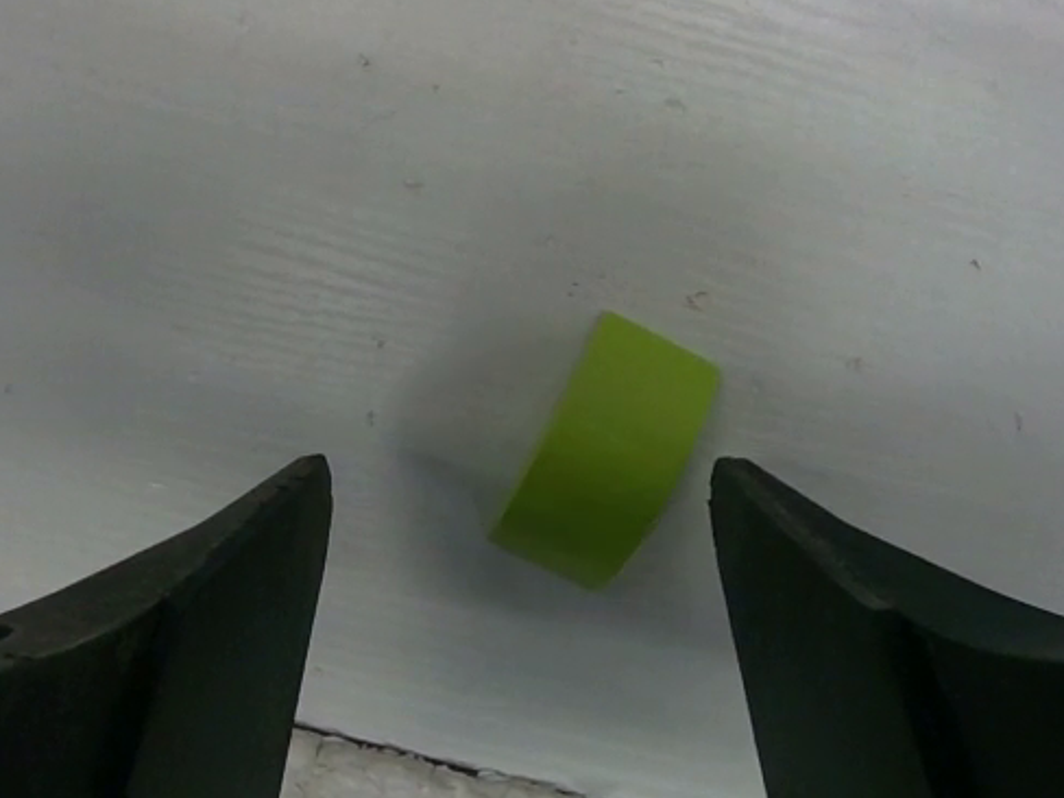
[INFO] the lime green half-round block at 605,445 grip opening: 26 mm
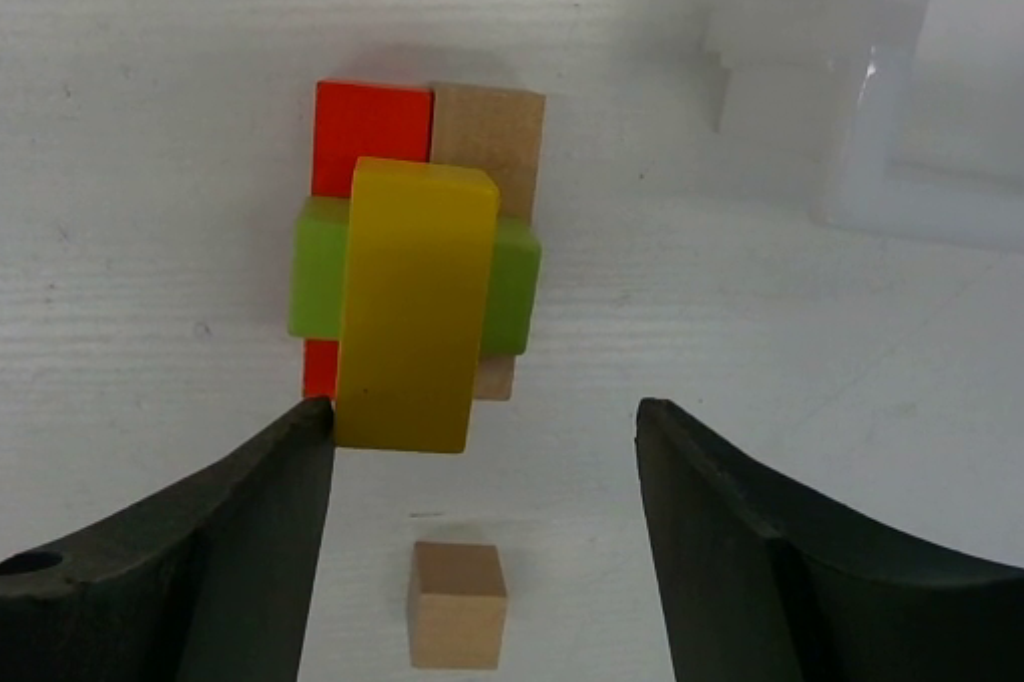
[INFO] the small cube at 458,604 grip opening: 27 mm
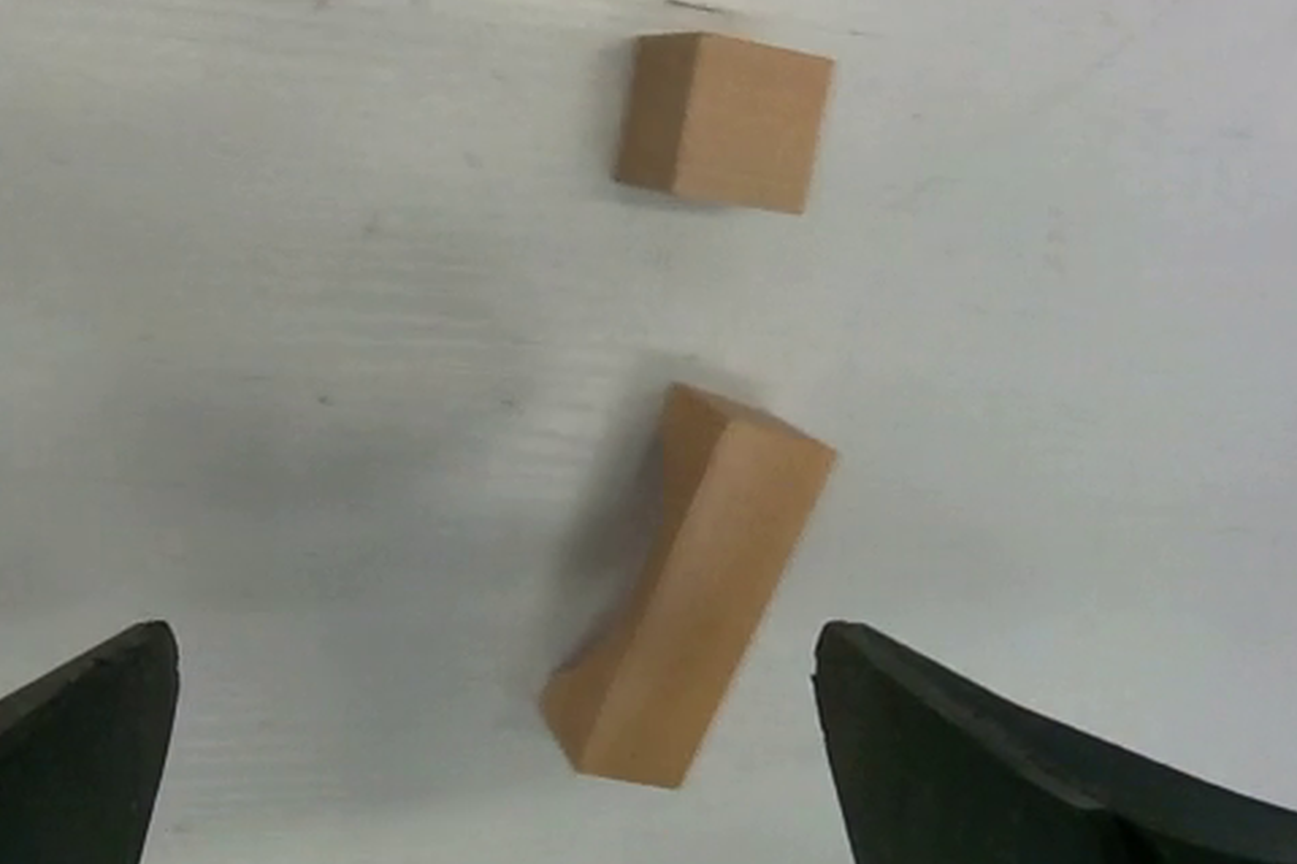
[INFO] the brown cube at 724,117 grip opening: 32 mm
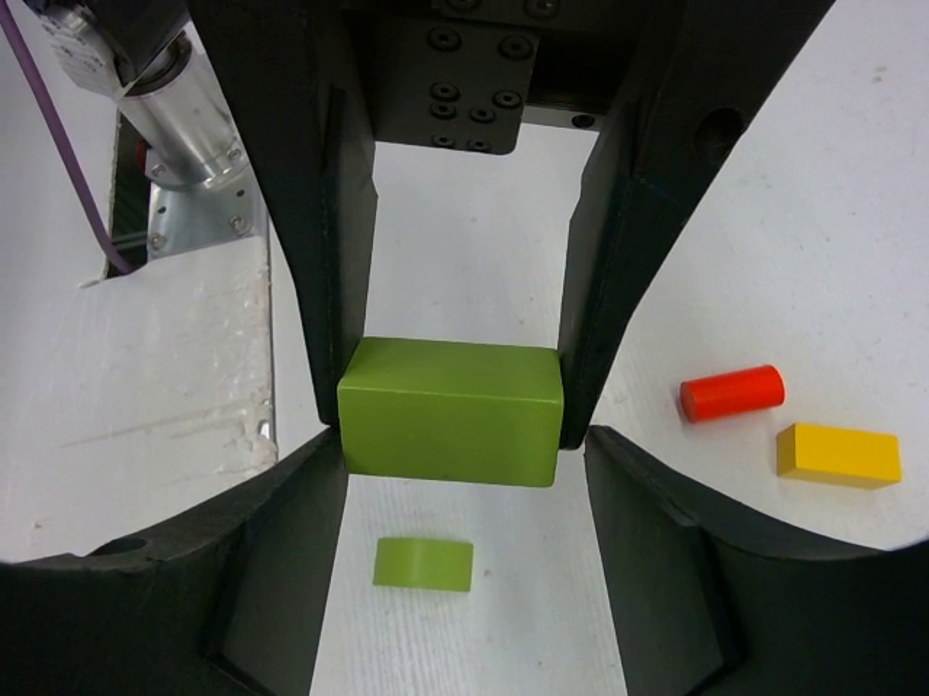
[INFO] the red cylinder at 732,392 grip opening: 23 mm
